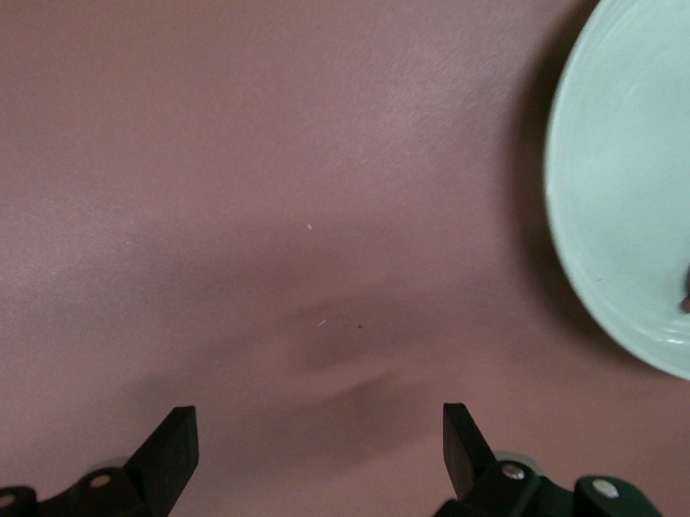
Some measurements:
What's the camera depth reading for the point at (554, 499) (centimeters)? Use a full sentence.
=> The point at (554, 499) sits 10 centimeters from the camera.
What's the camera depth reading for the point at (122, 71) (centimeters)? Use a full sentence.
=> The point at (122, 71) sits 18 centimeters from the camera.
What's the camera depth reading for the point at (492, 201) (centimeters)? Use a full sentence.
=> The point at (492, 201) sits 19 centimeters from the camera.
What's the camera depth reading for the point at (161, 191) (centimeters)? Use a full sentence.
=> The point at (161, 191) sits 18 centimeters from the camera.
